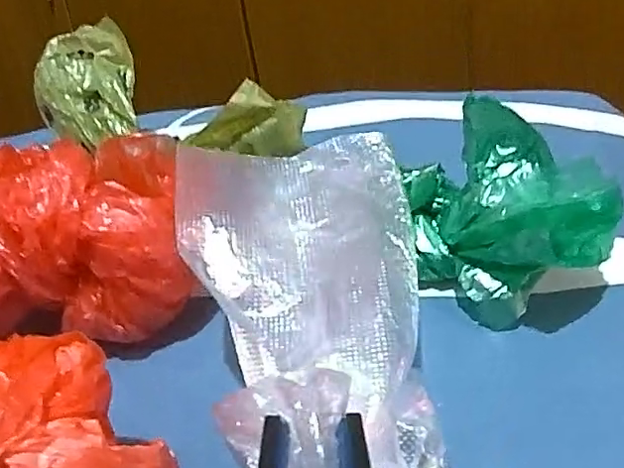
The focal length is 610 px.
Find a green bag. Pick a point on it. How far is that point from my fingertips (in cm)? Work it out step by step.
Where the fingertips would meet: at (317, 454), depth ≈ 12.9 cm
Green bag: at (527, 214), depth ≈ 18.8 cm
Ahead = object depth − fingertip depth = 18.8 − 12.9 = 5.9 cm
Right of the fingertips ≈ 6.8 cm
Down from the fingertips ≈ -6.0 cm
Total distance = √(ahead² + right² + down²) = √(5.9² + 6.8² + (-6.0)²) = 10.8 cm
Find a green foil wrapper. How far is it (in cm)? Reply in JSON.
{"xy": [257, 124], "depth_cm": 28.1}
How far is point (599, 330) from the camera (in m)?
0.192
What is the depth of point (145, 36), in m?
1.036
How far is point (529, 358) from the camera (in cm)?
19.0
